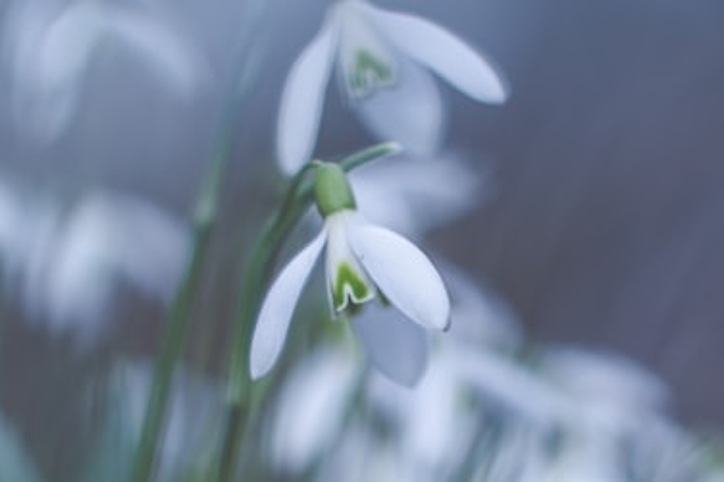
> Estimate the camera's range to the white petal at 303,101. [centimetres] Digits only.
21.2
